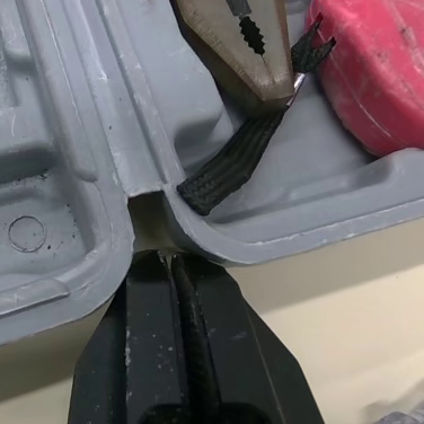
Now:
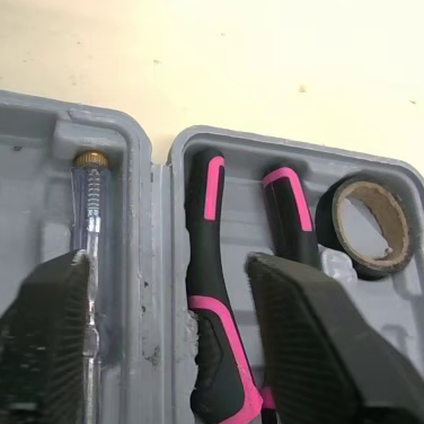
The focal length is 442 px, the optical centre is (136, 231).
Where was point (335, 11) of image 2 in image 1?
out of view
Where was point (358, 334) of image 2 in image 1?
on the gripper
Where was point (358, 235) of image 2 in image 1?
out of view
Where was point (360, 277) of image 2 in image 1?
out of view
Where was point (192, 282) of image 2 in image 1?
out of view
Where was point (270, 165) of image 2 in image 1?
out of view
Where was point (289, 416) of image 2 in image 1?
on the gripper
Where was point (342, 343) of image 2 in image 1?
on the gripper
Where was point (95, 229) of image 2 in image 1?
out of view
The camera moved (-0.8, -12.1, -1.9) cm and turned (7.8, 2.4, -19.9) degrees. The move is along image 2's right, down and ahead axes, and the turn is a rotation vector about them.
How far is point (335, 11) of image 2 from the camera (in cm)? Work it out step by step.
Same point in image 1: out of view, so can't triangulate
Depth ~ 24.7 cm
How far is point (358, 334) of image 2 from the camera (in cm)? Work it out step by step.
Same point in image 1: it moves with the camera, so can't triangulate
Depth ~ 6.3 cm
